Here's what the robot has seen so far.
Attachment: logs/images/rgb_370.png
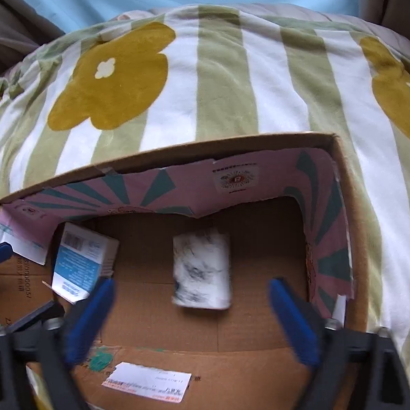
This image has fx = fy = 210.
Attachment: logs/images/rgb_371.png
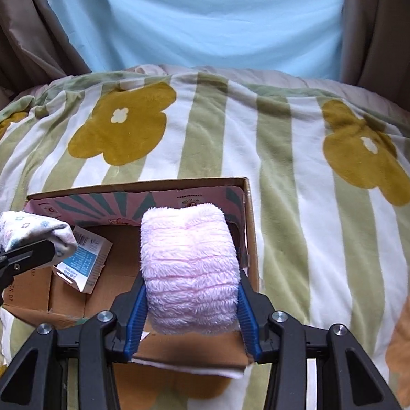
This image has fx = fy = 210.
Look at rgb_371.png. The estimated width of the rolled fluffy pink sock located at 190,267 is 5.0 centimeters.
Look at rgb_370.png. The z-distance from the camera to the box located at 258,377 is 11.8 centimeters.
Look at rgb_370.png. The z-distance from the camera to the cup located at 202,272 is 17.1 centimeters.
